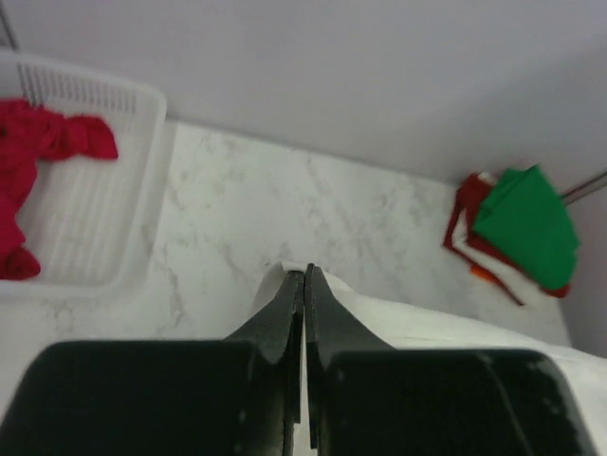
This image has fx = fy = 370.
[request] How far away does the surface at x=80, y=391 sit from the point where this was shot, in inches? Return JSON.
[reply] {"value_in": 1.2}
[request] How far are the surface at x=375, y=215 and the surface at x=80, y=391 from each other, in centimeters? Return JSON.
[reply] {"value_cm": 76.4}
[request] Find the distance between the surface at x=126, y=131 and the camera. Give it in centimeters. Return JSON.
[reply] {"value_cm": 64.3}
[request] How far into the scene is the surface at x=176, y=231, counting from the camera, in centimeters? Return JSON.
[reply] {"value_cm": 61.2}
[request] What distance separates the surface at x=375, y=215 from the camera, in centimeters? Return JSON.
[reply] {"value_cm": 77.7}
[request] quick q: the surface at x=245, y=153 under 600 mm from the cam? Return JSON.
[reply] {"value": false}
